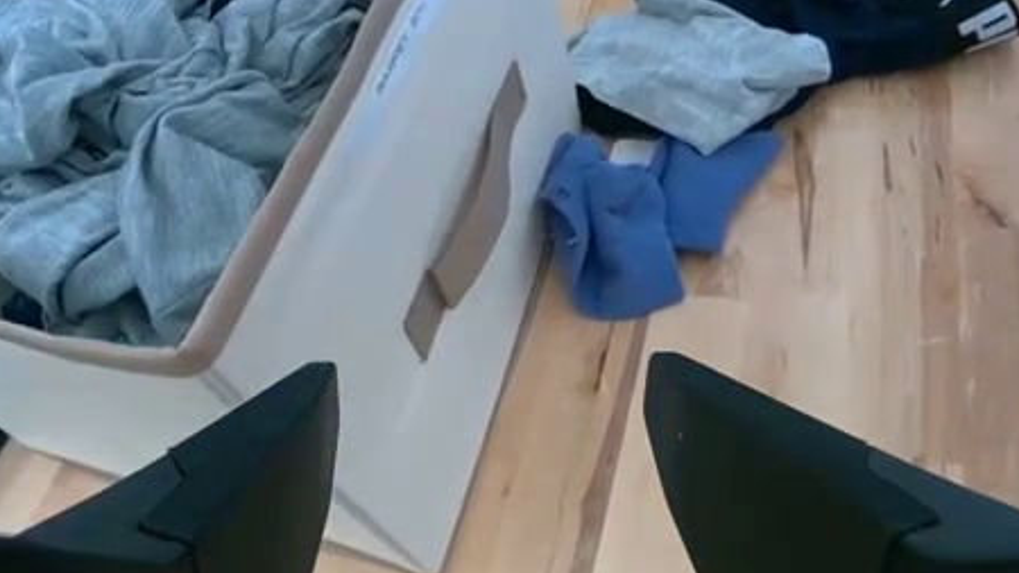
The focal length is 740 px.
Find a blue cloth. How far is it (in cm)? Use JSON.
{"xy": [626, 211], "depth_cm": 38.3}
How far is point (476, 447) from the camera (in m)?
0.35
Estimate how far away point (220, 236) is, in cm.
30.0
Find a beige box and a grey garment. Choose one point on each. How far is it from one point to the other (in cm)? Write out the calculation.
Beige box: pixel (386, 261), depth ~ 25.0 cm
Grey garment: pixel (682, 64), depth ~ 44.0 cm
Difference across the image ~ 20.5 cm
Depth difference = 44.0 - 25.0 = 19.0 cm
Straight-line distance = sqrt(difference across the image**2 + depth difference**2) = sqrt(20.5**2 + 19.0**2) = 28.0 cm
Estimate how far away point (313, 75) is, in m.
0.35
